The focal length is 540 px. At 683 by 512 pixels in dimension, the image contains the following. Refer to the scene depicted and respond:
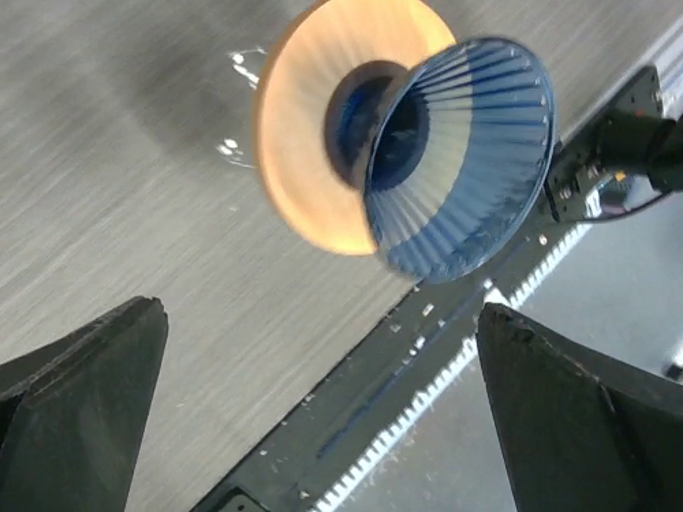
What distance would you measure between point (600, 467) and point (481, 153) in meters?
0.18

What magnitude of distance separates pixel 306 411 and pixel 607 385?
1.329ft

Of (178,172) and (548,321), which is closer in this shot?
(178,172)

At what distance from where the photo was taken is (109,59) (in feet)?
1.00

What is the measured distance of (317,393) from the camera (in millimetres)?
469

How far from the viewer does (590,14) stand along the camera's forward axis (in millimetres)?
521

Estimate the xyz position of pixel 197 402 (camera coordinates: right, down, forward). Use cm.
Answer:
(-10.9, 11.0, 40.6)

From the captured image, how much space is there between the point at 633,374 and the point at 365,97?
6.86 inches

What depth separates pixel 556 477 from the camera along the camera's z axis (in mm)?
100

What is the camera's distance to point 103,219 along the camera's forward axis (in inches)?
12.97

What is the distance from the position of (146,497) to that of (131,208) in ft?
0.74

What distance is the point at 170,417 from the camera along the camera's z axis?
397mm

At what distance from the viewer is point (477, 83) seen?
22.1 cm

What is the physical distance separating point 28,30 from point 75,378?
0.26 meters

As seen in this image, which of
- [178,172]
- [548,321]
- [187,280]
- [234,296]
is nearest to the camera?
[178,172]

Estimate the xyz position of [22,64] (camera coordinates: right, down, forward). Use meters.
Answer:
(-0.173, -0.104, 0.283)

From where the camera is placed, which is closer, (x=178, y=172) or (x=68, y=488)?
(x=68, y=488)

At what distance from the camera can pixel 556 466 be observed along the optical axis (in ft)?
0.33

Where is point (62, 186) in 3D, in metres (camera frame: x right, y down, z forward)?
(-0.165, -0.041, 0.311)

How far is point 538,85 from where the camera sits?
20.8cm

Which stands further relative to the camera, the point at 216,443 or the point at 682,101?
the point at 682,101

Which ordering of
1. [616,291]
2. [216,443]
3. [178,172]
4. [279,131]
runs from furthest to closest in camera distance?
[616,291] > [216,443] > [178,172] > [279,131]

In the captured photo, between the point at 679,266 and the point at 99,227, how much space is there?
77.9 cm
